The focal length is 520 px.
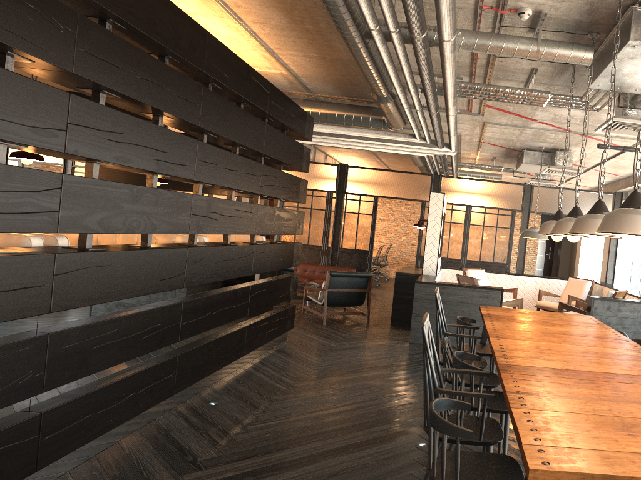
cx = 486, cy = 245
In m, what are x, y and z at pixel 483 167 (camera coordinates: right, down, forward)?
(-0.05, -1.56, 10.37)

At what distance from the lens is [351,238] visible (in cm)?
1201

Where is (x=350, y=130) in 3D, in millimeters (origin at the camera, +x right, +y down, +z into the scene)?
(-1824, -1545, 7027)

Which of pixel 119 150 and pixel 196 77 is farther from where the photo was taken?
pixel 196 77

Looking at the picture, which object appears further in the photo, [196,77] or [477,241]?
[477,241]

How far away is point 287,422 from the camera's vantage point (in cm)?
379

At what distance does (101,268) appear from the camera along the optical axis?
2830mm

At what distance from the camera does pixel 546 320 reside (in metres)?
4.72

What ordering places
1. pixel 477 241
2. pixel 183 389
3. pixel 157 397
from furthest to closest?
pixel 477 241 > pixel 183 389 > pixel 157 397

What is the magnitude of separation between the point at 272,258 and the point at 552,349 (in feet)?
11.1

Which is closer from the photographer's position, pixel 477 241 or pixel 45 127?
pixel 45 127

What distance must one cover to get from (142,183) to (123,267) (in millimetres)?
3668

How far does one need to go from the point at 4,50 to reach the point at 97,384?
70.8 inches

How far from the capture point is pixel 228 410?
3896mm

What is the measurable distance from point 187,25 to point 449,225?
8.83 meters

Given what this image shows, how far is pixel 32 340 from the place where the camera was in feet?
7.91

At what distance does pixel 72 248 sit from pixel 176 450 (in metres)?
1.34

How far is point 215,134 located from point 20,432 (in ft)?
7.69

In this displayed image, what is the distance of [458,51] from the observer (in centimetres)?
461

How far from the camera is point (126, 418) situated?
319 cm

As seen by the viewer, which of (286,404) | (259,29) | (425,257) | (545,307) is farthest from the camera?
(545,307)

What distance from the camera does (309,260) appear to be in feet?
39.3

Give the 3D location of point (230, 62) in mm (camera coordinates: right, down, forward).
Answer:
(-2001, -1432, 4068)
